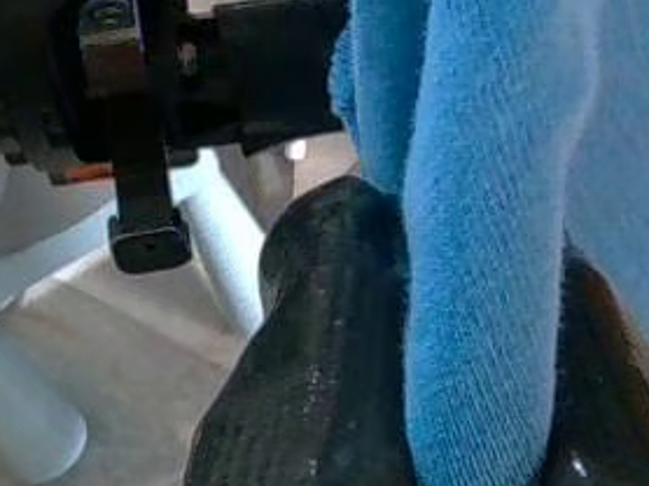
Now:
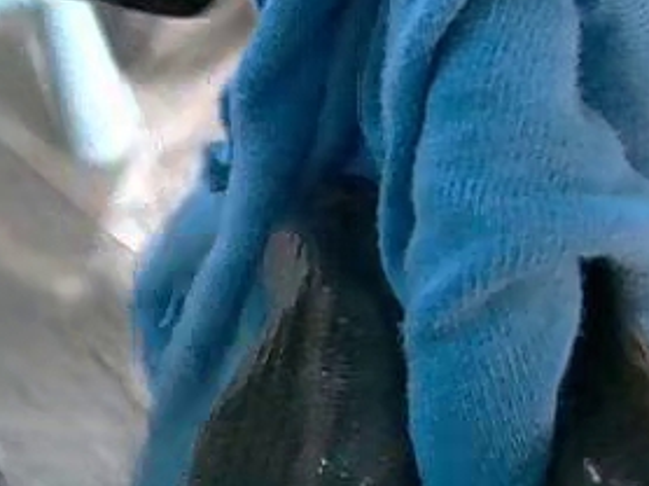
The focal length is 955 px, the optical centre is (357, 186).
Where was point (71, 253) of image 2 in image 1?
hidden
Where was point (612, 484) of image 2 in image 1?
on the gripper
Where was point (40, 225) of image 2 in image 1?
hidden
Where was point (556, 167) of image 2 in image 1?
moved
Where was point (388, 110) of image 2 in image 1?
moved
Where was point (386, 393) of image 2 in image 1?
on the gripper
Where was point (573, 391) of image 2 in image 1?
on the gripper
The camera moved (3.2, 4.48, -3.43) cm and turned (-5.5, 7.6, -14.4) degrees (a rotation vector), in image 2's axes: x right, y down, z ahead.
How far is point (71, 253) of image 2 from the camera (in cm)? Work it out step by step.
Match in image 1: hidden, so can't triangulate
Depth by eye ≈ 96.0 cm
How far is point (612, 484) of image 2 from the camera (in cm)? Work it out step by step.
Match in image 1: it moves with the camera, so can't triangulate
Depth by eye ≈ 5.7 cm
